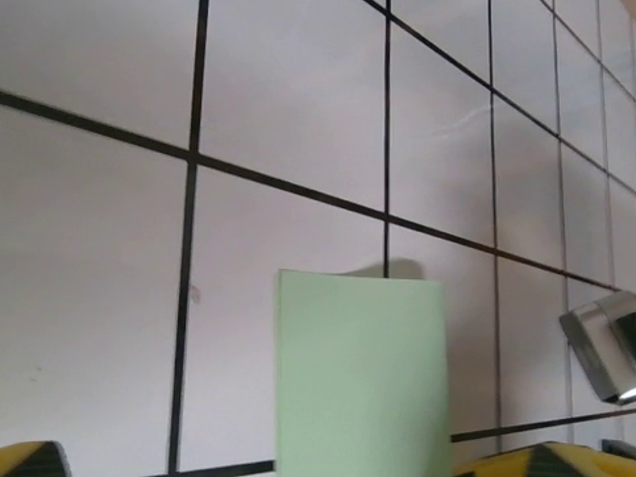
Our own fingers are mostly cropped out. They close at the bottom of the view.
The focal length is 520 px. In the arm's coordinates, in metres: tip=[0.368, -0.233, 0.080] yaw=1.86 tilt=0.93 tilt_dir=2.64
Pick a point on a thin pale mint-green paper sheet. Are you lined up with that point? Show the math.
Thin pale mint-green paper sheet: pixel (362, 393)
Going straight down, the gripper lands at: (119, 425)
Offset right in the image ~ 0.103 m
Offset up in the image ~ 0.003 m
Image right, in the arm's axes = (cos(yaw), sin(yaw)) = (cos(1.86), sin(1.86)) = (-0.285, 0.958)
Image up, in the arm's axes = (-sin(yaw), cos(yaw)) = (-0.958, -0.285)
Move = offset right * image right + offset up * image up = 0.103 * (-0.285, 0.958) + 0.003 * (-0.958, -0.285) = (-0.032, 0.098) m
Target = tip + move = (0.368, -0.233) + (-0.032, 0.098) = (0.336, -0.135) m
Length of the move = sqrt((-0.032)**2 + 0.098**2) = 0.103 m
Lined up (within 0.02 m)? 0.103 >= 0.02, so no
